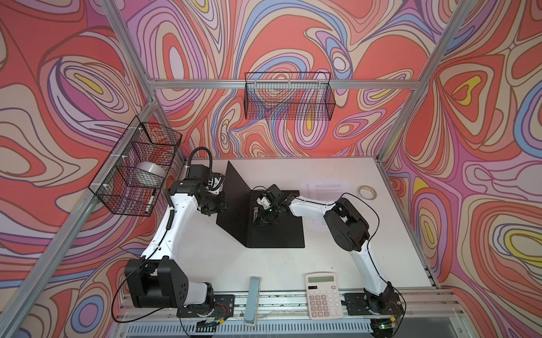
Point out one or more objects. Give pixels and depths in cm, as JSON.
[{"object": "grey tape roll in basket", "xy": [147, 172], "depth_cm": 70.6}, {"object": "pink white calculator", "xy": [325, 302], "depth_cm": 73.8}]
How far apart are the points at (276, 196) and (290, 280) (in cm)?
32.7
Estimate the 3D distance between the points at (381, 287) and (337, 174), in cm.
63.8
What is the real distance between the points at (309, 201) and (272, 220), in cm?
23.7
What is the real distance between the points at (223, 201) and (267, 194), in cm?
18.7
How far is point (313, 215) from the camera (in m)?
0.666
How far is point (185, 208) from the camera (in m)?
0.511
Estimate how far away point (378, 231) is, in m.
0.576
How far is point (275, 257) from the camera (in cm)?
86.2
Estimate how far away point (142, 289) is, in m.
0.409
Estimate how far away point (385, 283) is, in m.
0.644
